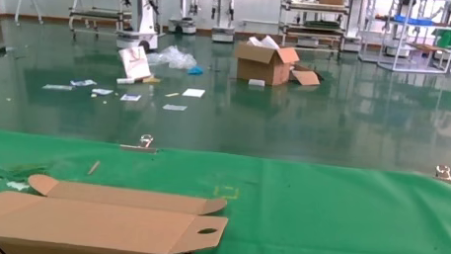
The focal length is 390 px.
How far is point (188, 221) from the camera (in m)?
0.517
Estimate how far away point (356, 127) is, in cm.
332.7
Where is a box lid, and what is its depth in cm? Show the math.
Pixel: (50, 187)
Edge pixels: (30, 183), (220, 209)
Apparent size = sqrt((220 - 30)**2 + (209 - 183)**2) = 192 px
Physical size ~ 29.2 cm
Depth = focal length * physical size / apparent size = 390 * 29.2 / 192 = 59.3 cm
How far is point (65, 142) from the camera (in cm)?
75.7
